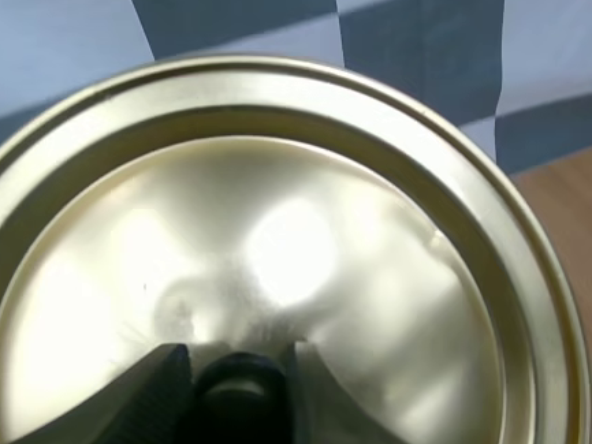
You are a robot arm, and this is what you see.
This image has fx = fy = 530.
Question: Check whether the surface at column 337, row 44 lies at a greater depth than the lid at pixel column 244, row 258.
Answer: yep

